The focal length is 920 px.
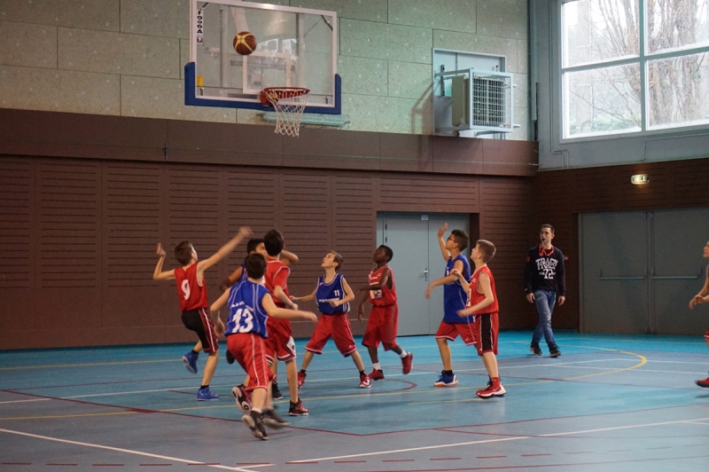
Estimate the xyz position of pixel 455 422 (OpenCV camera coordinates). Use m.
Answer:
(0.95, 1.75, 8.69)

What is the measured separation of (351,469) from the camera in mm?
6438

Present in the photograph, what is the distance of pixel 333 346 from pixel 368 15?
303 inches

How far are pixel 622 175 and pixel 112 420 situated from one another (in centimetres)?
1572

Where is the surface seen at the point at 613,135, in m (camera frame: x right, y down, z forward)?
(6.20, -2.40, 22.09)

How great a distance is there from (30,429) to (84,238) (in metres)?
10.4

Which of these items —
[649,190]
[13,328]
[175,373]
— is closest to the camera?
[175,373]

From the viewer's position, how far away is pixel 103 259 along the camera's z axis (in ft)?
61.1

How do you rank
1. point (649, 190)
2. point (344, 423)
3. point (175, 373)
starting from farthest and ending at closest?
point (649, 190) → point (175, 373) → point (344, 423)

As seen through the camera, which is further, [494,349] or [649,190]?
[649,190]

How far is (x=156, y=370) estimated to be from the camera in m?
14.2

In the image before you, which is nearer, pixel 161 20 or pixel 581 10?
pixel 161 20

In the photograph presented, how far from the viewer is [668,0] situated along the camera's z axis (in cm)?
2106

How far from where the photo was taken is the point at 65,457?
7.05m

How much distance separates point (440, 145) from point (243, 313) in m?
15.0

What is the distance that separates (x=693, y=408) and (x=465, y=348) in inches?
348

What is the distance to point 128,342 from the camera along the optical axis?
18.9 metres

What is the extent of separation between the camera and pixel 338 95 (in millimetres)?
16578

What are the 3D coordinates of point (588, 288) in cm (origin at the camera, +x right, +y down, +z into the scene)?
(572, 129, 2256)

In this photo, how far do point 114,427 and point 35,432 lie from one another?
2.31 ft

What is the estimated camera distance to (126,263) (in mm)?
18844

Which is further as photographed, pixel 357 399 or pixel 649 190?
pixel 649 190

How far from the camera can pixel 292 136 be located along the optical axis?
65.8ft
